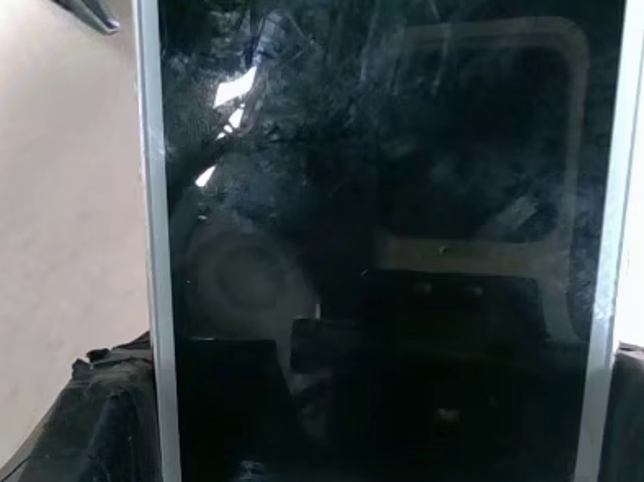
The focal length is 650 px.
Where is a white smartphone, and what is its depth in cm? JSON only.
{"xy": [391, 98], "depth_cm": 6.7}
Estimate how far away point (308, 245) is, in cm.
7.2
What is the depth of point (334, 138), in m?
0.069
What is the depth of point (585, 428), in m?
0.071
